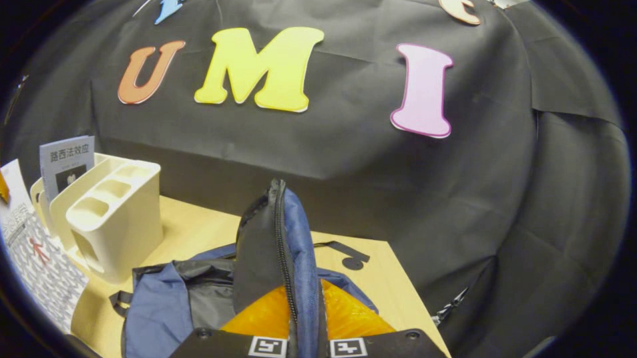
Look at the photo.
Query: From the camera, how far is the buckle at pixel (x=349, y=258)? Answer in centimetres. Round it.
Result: 51
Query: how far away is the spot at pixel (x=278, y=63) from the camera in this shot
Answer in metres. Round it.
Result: 0.51
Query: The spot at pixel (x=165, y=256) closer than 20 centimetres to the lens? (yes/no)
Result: No
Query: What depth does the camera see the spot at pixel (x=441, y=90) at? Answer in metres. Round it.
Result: 0.44
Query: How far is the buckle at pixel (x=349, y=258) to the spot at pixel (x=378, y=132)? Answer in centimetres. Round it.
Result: 35
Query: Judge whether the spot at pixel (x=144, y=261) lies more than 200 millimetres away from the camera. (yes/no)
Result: Yes
